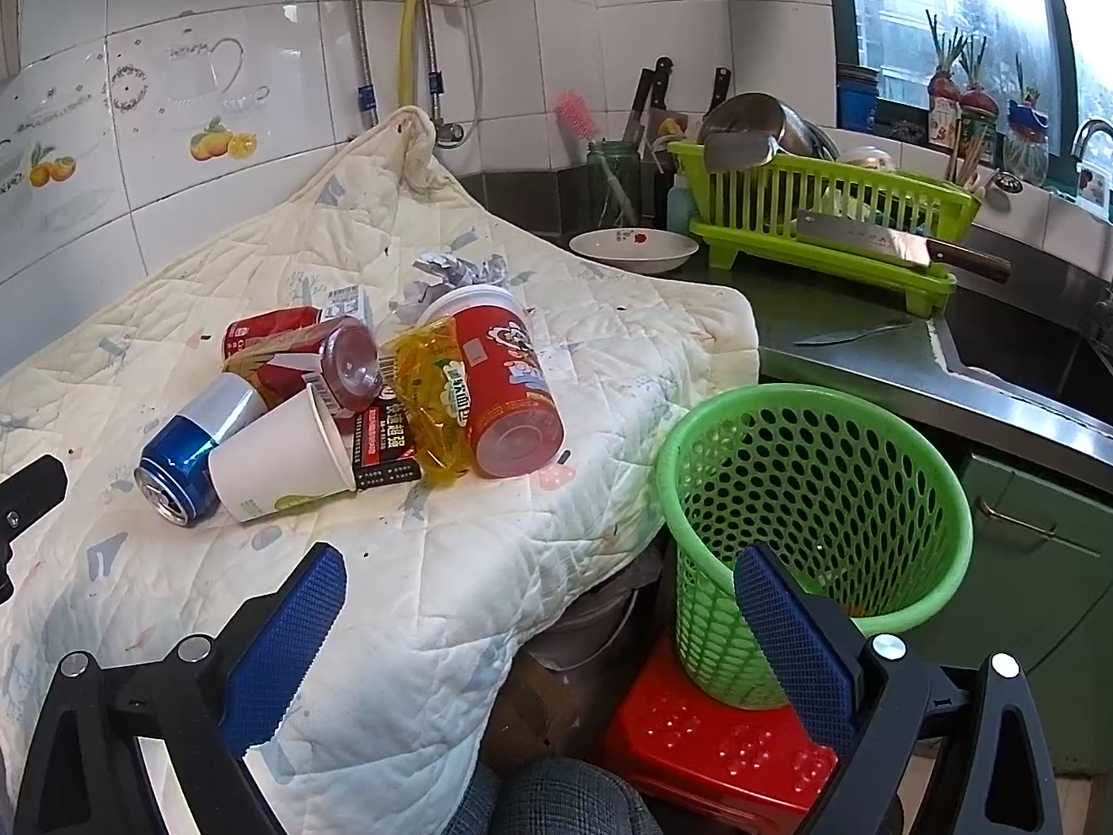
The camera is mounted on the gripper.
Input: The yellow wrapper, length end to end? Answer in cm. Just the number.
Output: 10.0
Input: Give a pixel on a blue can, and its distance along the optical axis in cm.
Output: x=192, y=445, 27.1cm
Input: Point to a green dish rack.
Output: x=768, y=243
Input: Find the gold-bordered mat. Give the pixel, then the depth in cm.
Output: not in this picture
